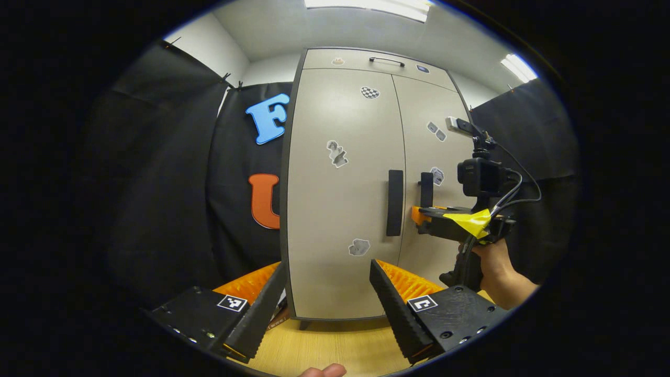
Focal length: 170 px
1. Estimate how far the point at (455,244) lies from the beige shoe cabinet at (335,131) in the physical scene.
436 millimetres.
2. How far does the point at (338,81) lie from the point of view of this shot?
325 millimetres.
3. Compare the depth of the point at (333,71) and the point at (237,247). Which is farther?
The point at (237,247).
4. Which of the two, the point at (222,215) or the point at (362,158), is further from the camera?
The point at (222,215).
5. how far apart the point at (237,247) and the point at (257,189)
341 millimetres.
